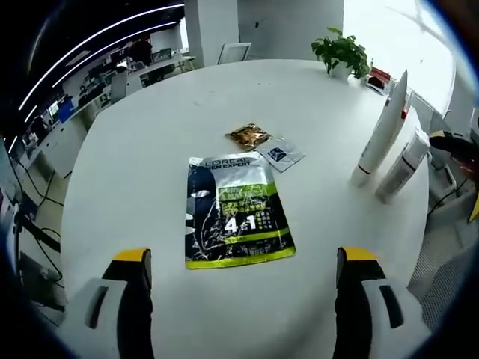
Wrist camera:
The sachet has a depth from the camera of 18.4 cm.
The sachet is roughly 11.6 cm across.
